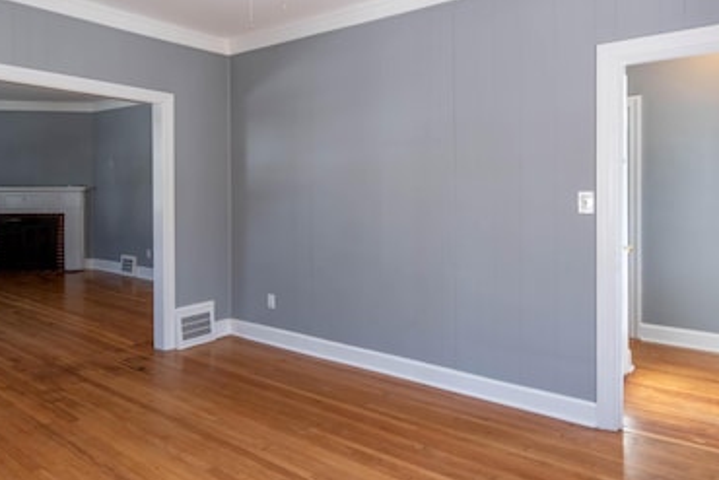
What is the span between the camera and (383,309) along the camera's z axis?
4.05 metres

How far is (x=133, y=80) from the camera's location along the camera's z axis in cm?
407

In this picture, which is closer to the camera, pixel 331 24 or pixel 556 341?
pixel 556 341

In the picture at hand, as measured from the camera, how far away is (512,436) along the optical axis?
10.1ft

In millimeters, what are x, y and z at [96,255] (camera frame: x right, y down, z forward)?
(-4264, 247, 8624)

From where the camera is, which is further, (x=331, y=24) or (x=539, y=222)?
(x=331, y=24)

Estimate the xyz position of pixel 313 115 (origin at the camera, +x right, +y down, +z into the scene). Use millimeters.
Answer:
(-373, -986, 4331)

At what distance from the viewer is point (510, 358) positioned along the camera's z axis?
3490 mm

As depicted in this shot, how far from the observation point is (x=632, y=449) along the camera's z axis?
2.95 m

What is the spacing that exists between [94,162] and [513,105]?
7463 millimetres

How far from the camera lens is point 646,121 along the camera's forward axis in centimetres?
486

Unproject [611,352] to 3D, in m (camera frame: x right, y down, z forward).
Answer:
(1.35, 0.60, 3.13)

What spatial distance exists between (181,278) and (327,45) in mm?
2228

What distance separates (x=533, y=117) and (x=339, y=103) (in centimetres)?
149

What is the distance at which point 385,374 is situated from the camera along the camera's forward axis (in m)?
4.03

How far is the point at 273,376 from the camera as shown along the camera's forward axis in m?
3.95

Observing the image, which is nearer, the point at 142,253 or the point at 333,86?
the point at 333,86

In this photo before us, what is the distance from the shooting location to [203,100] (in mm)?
4635

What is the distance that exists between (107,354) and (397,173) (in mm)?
2699

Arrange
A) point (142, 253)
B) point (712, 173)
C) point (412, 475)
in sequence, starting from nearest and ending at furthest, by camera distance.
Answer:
point (412, 475) → point (712, 173) → point (142, 253)

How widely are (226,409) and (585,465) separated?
1968 millimetres

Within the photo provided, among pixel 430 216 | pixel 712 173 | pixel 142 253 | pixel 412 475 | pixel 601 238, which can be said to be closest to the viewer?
pixel 412 475

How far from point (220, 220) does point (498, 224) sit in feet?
8.23
